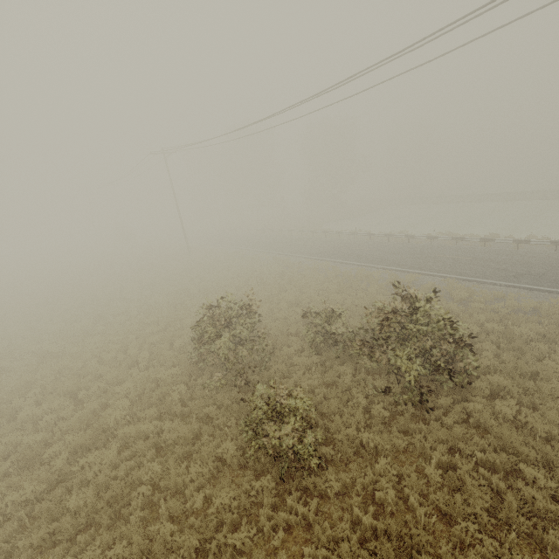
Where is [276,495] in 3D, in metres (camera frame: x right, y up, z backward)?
(-0.07, -5.25, -6.79)

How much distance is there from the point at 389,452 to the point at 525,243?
67.2 feet

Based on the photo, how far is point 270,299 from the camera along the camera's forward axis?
18.1 meters

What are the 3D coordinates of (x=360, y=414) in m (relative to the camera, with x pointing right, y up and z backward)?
(2.34, -3.90, -8.09)

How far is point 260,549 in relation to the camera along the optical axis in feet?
18.7

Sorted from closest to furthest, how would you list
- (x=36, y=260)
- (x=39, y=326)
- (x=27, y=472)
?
(x=27, y=472), (x=39, y=326), (x=36, y=260)

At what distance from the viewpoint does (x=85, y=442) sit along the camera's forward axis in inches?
332

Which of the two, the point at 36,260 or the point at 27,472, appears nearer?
the point at 27,472

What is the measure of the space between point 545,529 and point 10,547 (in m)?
11.5

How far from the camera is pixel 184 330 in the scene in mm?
14820

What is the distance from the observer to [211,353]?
1170cm

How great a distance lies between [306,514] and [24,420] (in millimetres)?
10641

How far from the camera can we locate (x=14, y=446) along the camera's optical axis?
9.02 m

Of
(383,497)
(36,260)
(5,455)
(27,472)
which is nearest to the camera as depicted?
(383,497)

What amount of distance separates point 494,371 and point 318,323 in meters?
6.23

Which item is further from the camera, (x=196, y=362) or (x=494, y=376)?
(x=196, y=362)

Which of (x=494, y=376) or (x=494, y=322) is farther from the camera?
(x=494, y=322)

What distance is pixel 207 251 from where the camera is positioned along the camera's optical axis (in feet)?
111

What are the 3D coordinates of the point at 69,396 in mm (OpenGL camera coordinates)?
(-8344, -4631, -11102)
